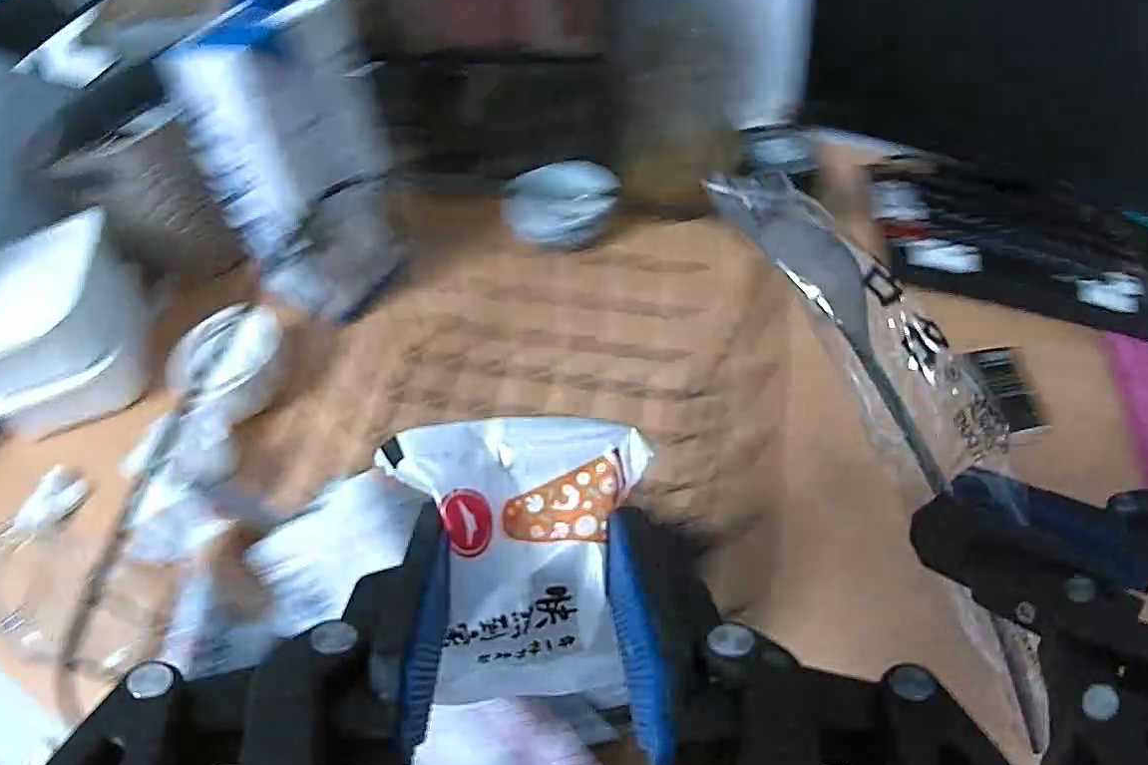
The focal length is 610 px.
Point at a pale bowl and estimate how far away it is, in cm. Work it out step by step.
Pixel: (562, 197)
Edge pixels: (502, 204), (617, 204)
Size in pixels = 617 − 502 = 115 px
True size ≈ 7.6 cm
Distance = focal length × true size / size in pixels = 610 × 7.6 / 115 = 40.3 cm
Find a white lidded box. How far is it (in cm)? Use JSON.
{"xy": [43, 322], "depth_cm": 28.2}
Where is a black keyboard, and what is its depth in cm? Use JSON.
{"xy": [1030, 252], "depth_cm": 34.4}
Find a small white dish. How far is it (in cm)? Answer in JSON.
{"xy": [227, 352], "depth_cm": 33.4}
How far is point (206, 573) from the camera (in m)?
0.19
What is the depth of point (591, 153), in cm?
40.2
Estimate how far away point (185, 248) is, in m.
0.39
